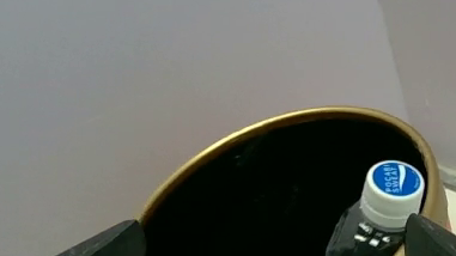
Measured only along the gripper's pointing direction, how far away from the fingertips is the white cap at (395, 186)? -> 6.9 centimeters
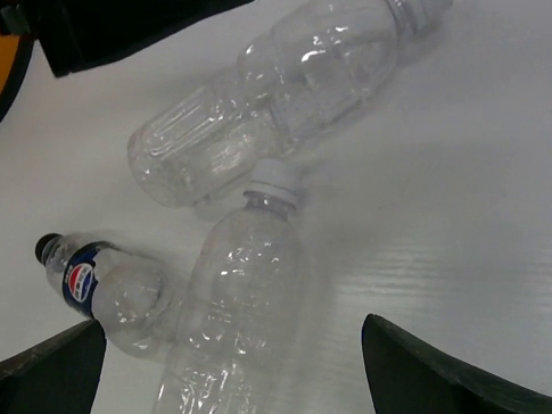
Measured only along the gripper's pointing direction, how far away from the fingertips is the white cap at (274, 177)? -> 12.0 centimeters
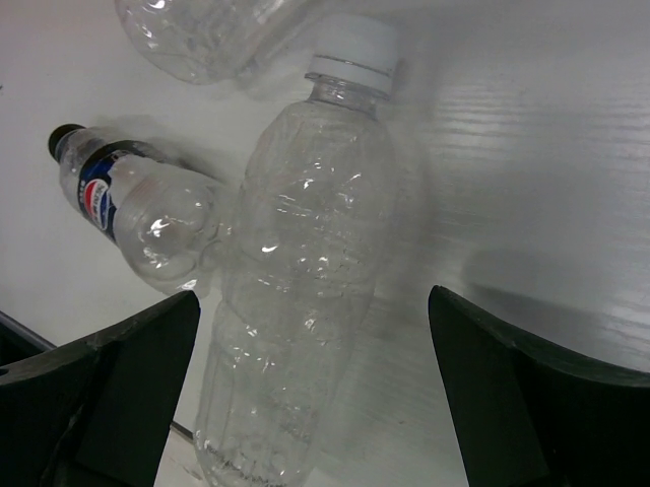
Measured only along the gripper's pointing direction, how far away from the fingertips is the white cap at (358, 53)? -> 5.4 centimeters
